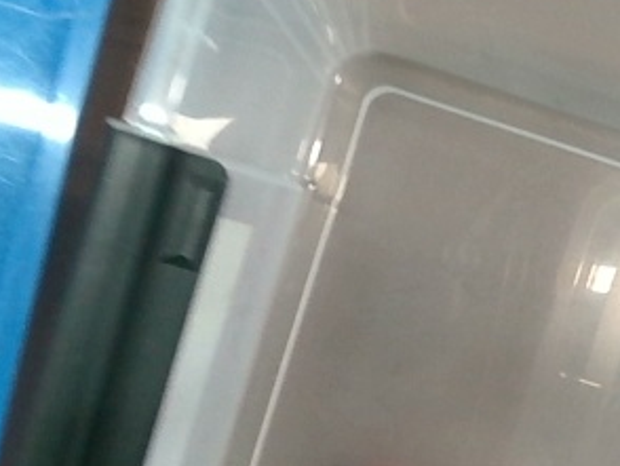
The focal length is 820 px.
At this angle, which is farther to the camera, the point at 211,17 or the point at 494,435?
the point at 494,435

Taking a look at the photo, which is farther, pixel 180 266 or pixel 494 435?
pixel 494 435

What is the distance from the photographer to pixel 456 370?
38.3cm

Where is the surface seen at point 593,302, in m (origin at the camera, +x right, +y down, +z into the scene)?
(0.135, 0.033, 0.375)

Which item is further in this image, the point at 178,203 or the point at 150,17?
the point at 150,17

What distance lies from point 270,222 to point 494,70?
11.9 cm

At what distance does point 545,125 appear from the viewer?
0.378 metres

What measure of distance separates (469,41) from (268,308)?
0.154 metres

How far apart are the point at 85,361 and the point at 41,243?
0.170 m

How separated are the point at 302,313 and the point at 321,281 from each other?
0.018m

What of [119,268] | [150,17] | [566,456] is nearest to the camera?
[119,268]

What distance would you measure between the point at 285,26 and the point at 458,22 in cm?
6.8

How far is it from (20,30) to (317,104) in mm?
144

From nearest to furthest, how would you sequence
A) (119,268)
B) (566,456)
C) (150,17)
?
(119,268) < (566,456) < (150,17)

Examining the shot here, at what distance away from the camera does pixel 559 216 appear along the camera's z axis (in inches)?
14.86

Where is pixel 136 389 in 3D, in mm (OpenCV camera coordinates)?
(-47, 43, 230)

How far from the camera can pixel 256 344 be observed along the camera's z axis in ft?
1.301

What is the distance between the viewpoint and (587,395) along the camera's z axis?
1.228ft

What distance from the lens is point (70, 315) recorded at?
0.741 feet

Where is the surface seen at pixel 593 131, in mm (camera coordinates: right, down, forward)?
(133, -48, 375)

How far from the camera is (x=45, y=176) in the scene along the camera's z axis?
0.384m

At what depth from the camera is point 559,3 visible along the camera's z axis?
26.9 centimetres

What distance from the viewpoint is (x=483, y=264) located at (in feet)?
1.252
